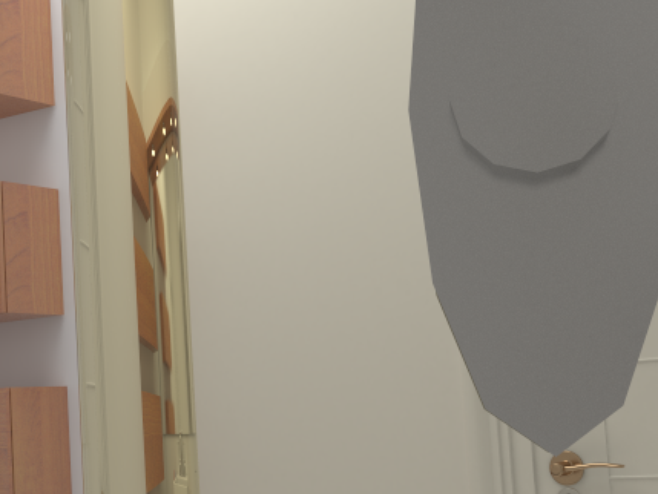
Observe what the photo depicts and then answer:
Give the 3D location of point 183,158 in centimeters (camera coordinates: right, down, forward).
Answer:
(-2, -1, 23)

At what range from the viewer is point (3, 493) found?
2418mm

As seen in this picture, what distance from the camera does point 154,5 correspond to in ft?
0.72

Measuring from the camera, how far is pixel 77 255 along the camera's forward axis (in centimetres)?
22

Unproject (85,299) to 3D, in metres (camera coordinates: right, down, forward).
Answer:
(-0.04, 0.01, 0.22)

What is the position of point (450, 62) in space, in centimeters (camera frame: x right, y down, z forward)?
(2, -3, 22)

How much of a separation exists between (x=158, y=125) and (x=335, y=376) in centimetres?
5

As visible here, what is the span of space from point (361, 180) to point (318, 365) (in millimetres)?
31

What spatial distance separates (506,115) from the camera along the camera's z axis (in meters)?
0.21

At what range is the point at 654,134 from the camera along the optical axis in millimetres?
213

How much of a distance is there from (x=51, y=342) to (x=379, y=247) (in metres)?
2.45

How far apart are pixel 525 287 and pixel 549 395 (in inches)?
0.7

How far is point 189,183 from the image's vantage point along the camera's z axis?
227 millimetres

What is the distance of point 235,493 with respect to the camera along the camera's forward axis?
0.22m

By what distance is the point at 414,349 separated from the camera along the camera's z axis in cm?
22

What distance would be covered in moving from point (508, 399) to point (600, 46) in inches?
2.2

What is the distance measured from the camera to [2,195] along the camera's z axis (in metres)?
2.49
